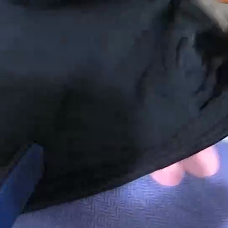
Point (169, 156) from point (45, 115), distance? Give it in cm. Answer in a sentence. The distance separating point (169, 156) and point (45, 115) is roughly 8 centimetres.
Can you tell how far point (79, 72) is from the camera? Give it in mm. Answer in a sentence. Point (79, 72) lies at roughly 173 millimetres from the camera.
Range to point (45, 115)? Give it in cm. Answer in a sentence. The camera sees point (45, 115) at a depth of 16 centimetres.
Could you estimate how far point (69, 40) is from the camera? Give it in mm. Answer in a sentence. Point (69, 40) is at a depth of 179 millimetres.
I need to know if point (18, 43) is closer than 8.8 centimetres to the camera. no
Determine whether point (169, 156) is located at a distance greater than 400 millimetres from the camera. no
